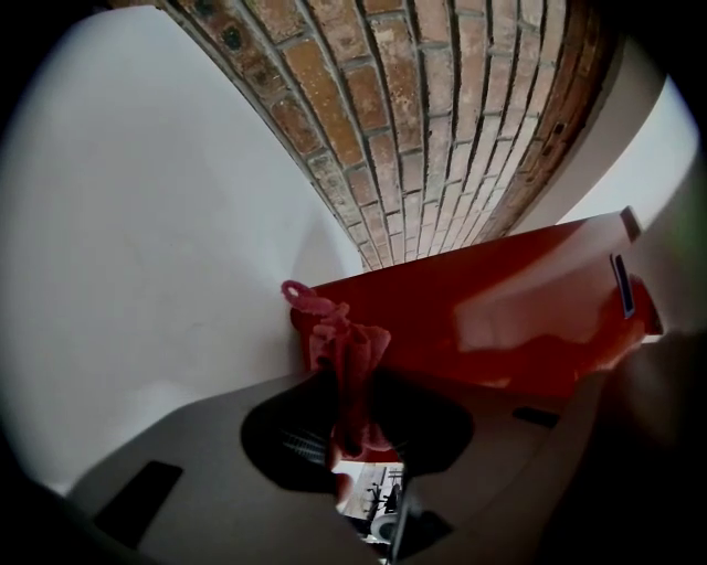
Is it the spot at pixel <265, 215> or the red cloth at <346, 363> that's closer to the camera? The red cloth at <346, 363>.
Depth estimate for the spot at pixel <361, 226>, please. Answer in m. 0.498 metres.
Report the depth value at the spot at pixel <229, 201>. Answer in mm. 121 millimetres.
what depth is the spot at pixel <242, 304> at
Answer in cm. 12.2 centimetres.
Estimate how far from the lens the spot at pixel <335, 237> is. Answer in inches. 15.8 inches.
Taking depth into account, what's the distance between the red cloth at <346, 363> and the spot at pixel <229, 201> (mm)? 165 millimetres.
